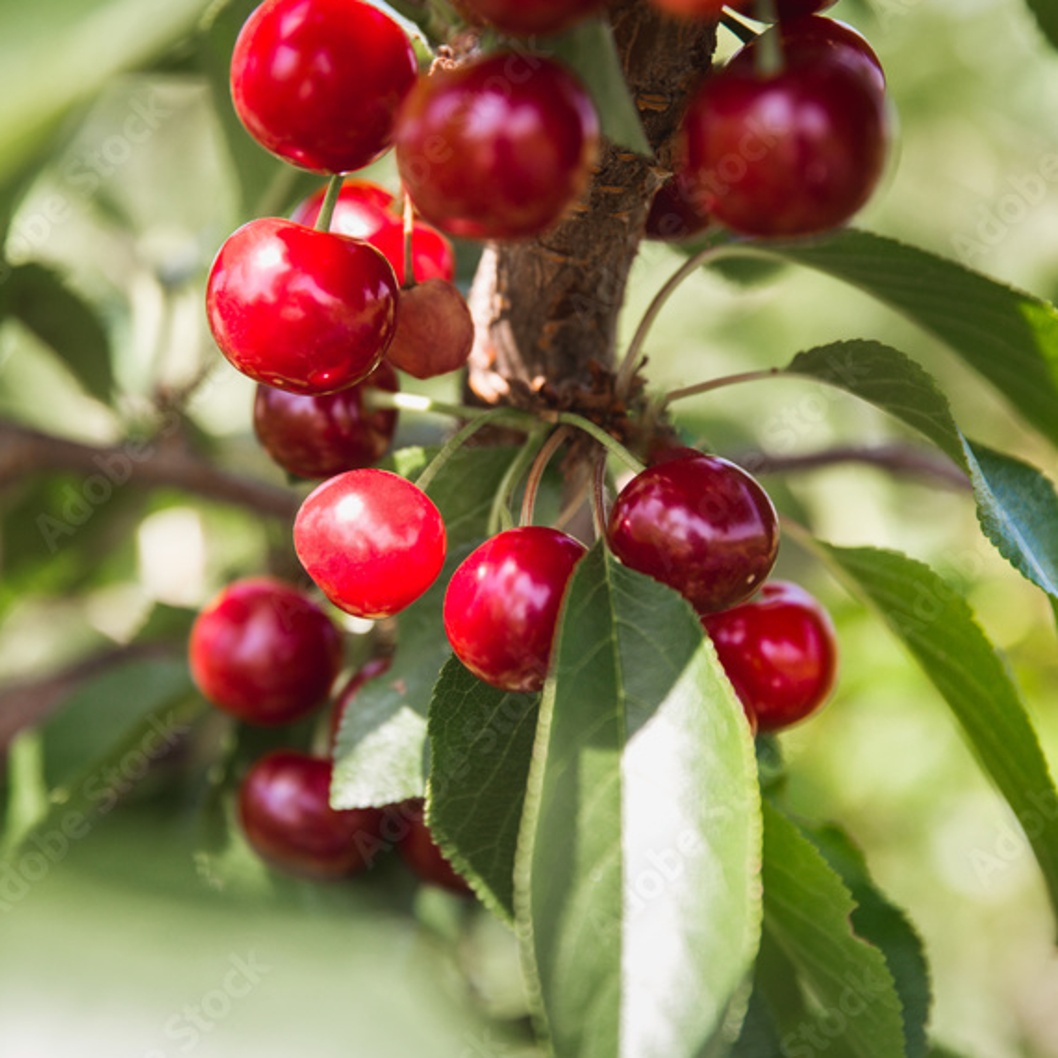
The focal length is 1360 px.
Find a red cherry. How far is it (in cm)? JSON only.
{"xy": [788, 143], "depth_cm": 11.6}
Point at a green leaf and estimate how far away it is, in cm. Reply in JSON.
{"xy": [979, 710], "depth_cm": 17.7}
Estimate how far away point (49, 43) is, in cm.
8.3
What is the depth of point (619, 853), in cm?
13.4
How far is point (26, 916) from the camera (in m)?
0.09
